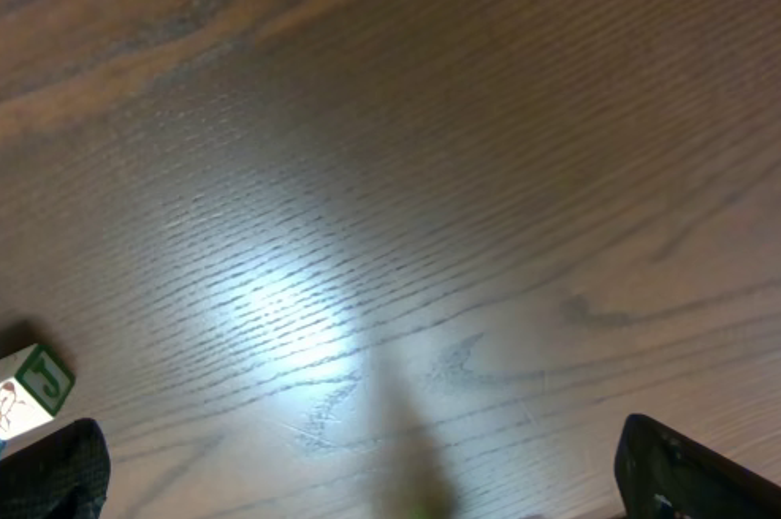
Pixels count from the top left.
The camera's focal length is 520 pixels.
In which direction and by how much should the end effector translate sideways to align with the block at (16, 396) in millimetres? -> left by 159mm
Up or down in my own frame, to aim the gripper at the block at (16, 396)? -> down
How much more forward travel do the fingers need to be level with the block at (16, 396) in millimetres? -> 121mm
